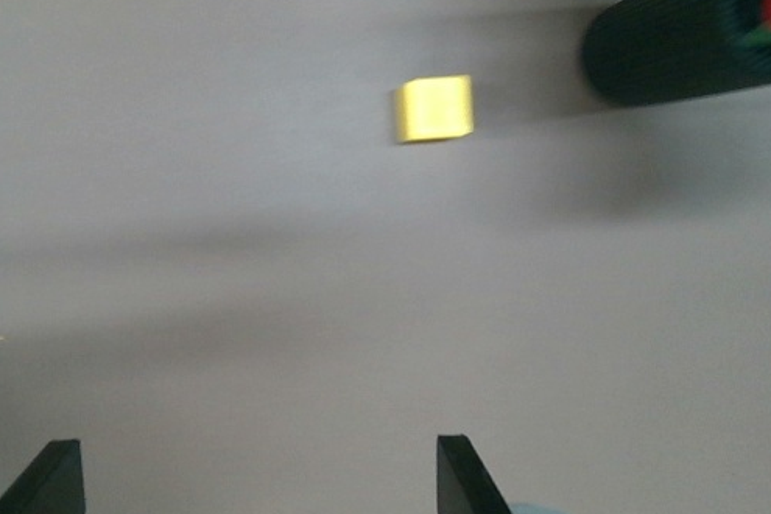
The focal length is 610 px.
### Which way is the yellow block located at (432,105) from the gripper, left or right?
Right.

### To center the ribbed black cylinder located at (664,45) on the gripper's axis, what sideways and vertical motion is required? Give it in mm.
Right: 282 millimetres and up: 161 millimetres.

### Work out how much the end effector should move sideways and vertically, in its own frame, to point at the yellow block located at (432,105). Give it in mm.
Right: 126 millimetres and up: 123 millimetres.

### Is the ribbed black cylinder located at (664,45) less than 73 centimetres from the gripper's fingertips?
Yes.

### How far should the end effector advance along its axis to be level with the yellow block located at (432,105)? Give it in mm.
362 millimetres.

